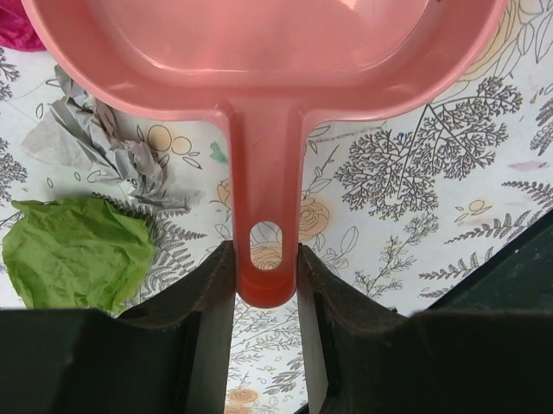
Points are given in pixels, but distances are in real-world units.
- Straight-line distance, the point at column 206, row 78 to the point at column 23, row 221? No need to be exact.
- ~10 cm
- The point at column 206, row 78 is less than 30 cm from camera, true? Write 1 for yes and 0 for no.
- 1
- Estimate, in the real 3D scene, the distance from the point at column 155, row 147 to the point at column 287, row 112. No need to be exact.
- ~7 cm
- If you measured from the camera, would the point at column 390, row 314 or the point at column 486, row 136 be closer?
- The point at column 390, row 314
- Next, the distance between the point at column 340, row 319 and the point at column 486, row 136. No need to be exact.
- ~13 cm
